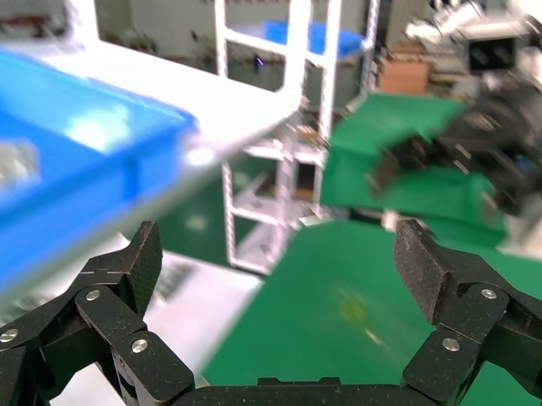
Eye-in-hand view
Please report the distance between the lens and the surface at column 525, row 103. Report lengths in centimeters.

35.1 centimeters

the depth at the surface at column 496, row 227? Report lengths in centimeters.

125.1 centimeters

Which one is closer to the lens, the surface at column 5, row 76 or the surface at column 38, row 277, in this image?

The surface at column 38, row 277

